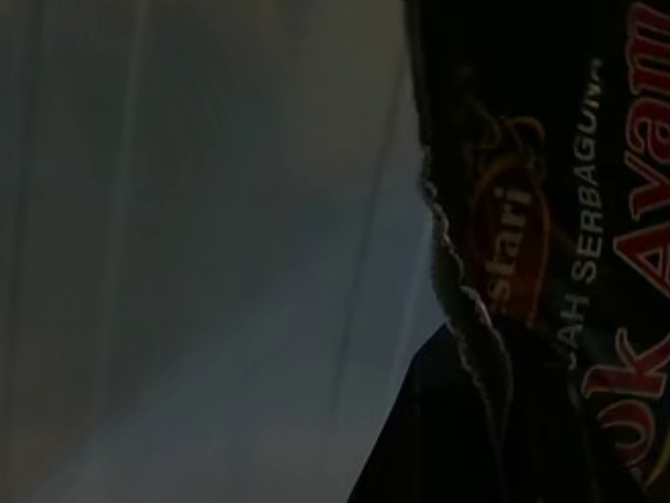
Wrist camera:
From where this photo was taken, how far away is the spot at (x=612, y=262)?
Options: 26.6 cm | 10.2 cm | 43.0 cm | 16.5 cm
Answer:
10.2 cm
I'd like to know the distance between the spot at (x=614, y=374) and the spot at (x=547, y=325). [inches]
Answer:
0.5 in
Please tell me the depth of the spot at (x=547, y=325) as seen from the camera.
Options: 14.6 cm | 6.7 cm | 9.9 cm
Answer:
9.9 cm
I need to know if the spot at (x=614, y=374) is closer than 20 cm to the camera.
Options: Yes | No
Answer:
Yes
